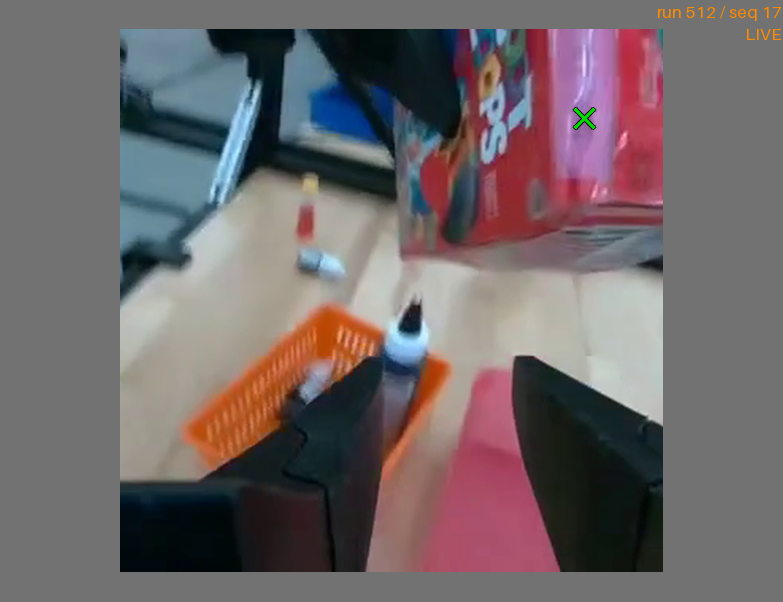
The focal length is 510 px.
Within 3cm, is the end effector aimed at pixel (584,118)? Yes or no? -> No
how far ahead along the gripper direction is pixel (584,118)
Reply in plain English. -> That'd be 1.7cm.
